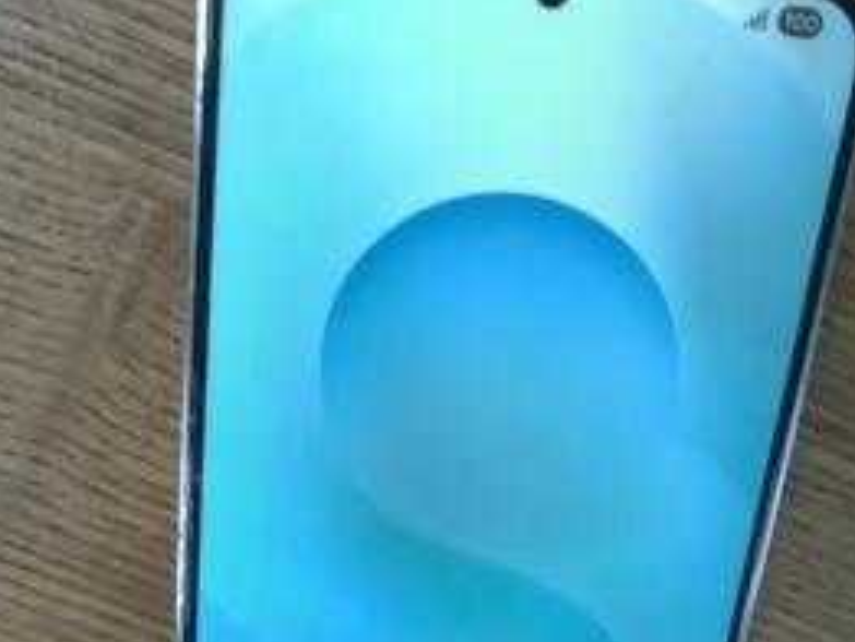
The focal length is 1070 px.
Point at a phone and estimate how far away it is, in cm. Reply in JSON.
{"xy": [532, 122], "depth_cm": 11.5}
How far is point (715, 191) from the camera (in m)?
0.12
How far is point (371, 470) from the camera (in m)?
0.13
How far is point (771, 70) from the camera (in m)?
0.12
